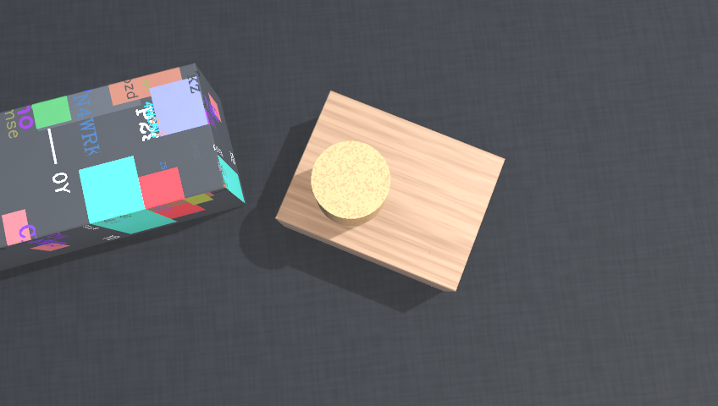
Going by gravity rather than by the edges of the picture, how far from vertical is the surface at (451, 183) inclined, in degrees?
about 90°

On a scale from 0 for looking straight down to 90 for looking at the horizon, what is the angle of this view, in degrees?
about 9°

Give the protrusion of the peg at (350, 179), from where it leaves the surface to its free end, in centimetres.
about 3 centimetres

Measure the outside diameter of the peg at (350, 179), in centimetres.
about 4 centimetres

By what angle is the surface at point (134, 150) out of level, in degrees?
about 0°

